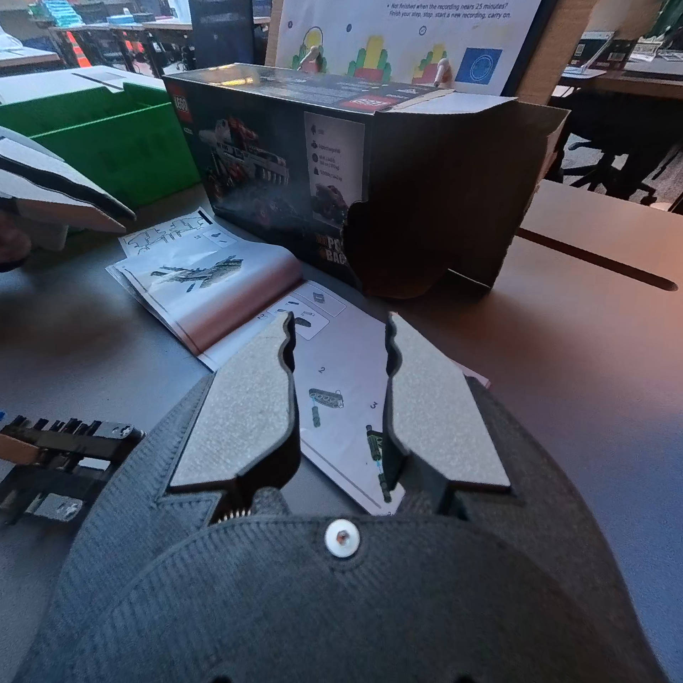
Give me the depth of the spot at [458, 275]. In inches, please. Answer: 11.6 inches
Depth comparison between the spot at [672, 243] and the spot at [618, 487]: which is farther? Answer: the spot at [672, 243]
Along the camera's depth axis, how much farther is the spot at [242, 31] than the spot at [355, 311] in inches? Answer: 38.2 inches
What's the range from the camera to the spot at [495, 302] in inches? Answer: 10.6 inches
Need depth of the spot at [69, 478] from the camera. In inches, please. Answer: 4.8 inches
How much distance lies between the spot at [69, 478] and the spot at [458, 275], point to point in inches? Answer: 12.5 inches
